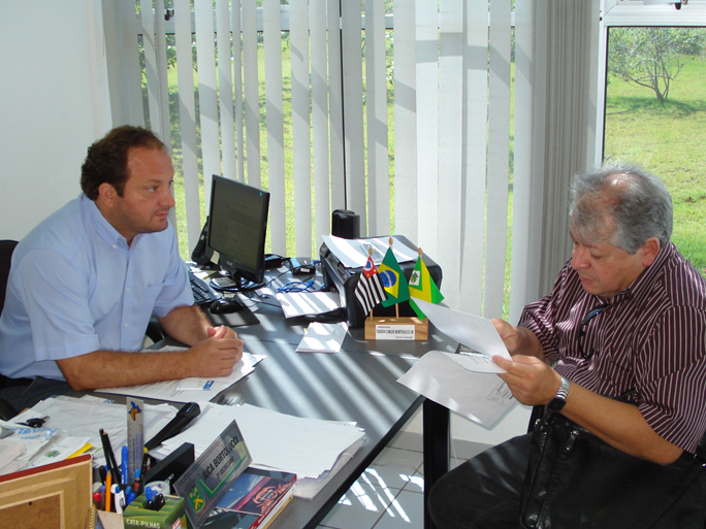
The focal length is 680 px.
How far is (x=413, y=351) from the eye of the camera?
6.60ft

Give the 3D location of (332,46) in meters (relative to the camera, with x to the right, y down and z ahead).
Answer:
(-0.08, -0.92, 2.91)

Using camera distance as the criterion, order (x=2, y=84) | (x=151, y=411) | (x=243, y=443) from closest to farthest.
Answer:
(x=243, y=443) < (x=151, y=411) < (x=2, y=84)

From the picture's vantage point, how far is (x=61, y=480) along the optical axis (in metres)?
1.01

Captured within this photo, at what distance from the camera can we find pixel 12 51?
299 cm

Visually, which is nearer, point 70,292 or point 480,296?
point 70,292

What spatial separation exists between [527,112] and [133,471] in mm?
2085

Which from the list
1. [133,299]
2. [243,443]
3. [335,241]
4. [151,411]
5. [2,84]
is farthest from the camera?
[2,84]

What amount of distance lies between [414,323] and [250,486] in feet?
3.14

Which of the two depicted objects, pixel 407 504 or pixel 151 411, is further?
pixel 407 504

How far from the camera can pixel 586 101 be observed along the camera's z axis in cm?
258

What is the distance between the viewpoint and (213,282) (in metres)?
2.70

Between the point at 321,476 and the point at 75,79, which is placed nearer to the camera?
the point at 321,476

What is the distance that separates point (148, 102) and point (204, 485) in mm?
2656

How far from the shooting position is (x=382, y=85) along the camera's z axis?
2858 mm

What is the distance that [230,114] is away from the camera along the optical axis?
318 centimetres

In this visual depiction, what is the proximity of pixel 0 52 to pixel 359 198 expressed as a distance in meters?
1.65

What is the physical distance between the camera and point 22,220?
307cm

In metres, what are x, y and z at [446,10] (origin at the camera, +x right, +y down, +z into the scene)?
(0.37, -0.99, 2.69)

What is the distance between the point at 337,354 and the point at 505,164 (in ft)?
3.92

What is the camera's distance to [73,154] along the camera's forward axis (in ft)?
11.1

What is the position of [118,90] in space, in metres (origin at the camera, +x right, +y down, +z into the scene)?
(-1.17, -0.87, 3.41)

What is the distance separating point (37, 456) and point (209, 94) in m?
2.20
